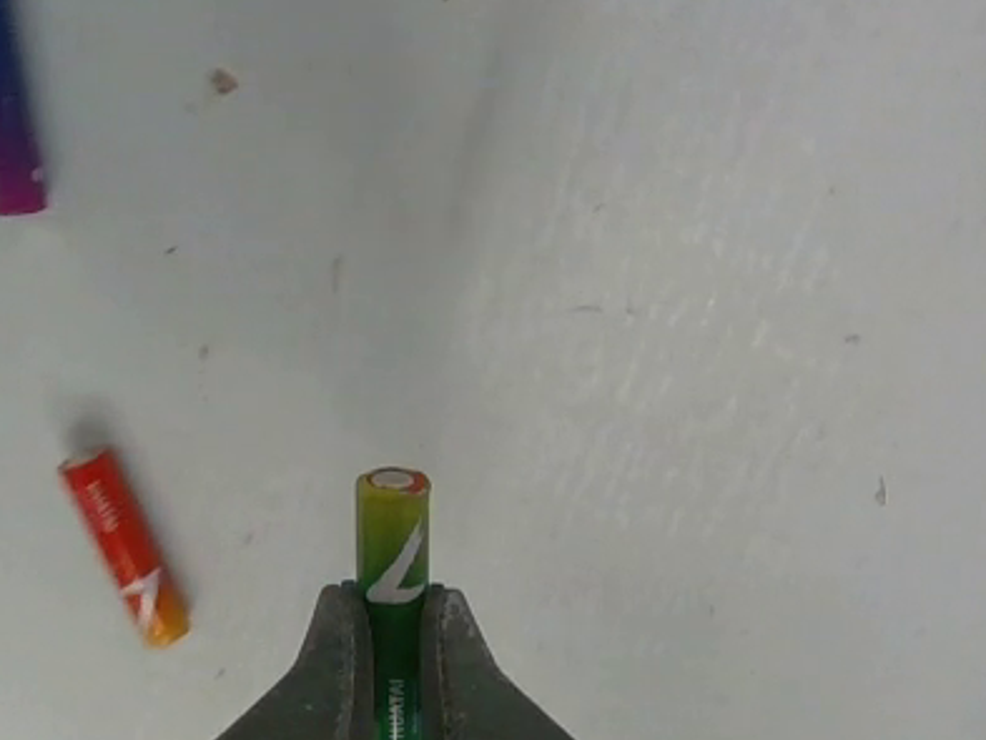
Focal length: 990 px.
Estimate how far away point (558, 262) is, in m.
0.177
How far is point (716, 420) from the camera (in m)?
0.190
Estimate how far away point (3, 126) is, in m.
0.161
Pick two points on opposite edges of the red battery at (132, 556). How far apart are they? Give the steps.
Real size ≈ 4.3 cm
Edges: (83, 457), (174, 638)
Size in the image = √((174 − 83)² + (638 − 457)²) = 203 px
